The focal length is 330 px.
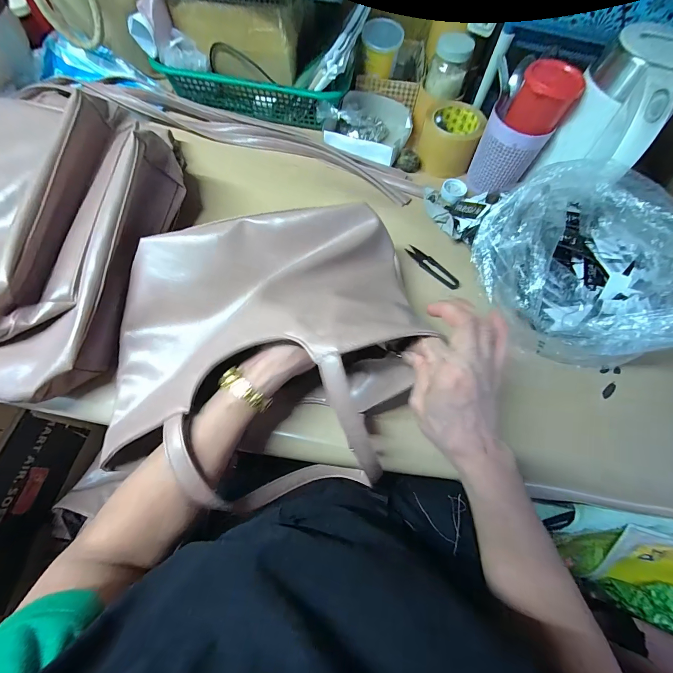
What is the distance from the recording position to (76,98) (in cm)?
42.5

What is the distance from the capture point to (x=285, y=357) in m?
0.323

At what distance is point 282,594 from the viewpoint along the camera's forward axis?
197 millimetres

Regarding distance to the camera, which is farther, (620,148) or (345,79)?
(345,79)

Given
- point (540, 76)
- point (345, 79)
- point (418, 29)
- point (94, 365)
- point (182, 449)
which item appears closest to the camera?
point (182, 449)

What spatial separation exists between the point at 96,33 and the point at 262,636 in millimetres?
875

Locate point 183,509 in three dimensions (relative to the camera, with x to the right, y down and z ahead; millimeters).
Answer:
(-138, 156, 293)

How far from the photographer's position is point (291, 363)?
32.6 centimetres

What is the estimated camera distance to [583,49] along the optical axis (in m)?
0.477

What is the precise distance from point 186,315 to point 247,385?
15.3 centimetres

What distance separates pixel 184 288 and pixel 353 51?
1.612 ft

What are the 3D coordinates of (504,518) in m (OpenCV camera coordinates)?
(0.138, 0.149, 0.268)

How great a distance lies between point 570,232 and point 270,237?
40.8 centimetres

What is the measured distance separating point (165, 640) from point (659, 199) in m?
0.607

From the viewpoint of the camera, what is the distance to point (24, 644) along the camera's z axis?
18.2cm

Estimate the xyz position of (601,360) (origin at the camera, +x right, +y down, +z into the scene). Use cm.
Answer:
(34.8, 3.1, 42.7)

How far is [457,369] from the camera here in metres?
0.269

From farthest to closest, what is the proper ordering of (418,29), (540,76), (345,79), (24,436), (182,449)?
1. (24,436)
2. (418,29)
3. (345,79)
4. (540,76)
5. (182,449)

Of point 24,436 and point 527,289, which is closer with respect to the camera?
point 527,289

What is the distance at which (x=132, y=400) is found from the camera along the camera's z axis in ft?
1.261

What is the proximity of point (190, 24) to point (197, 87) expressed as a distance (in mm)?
84

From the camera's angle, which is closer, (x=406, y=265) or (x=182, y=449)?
(x=182, y=449)

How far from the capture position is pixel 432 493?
1.450 feet
